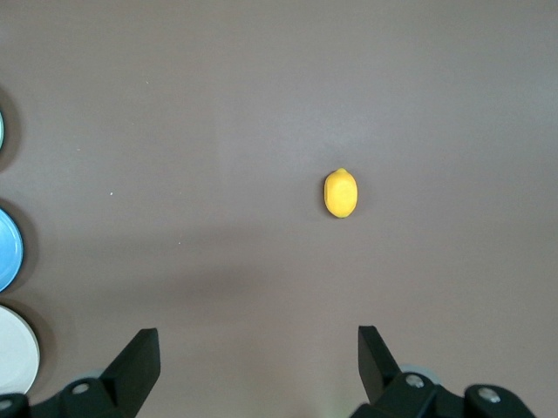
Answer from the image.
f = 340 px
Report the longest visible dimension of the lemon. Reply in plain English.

The span of the lemon along its longest direction is 8.9 centimetres.

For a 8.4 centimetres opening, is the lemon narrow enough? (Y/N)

Y

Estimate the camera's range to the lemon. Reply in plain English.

Measured from the camera, the lemon is 60.4 centimetres away.

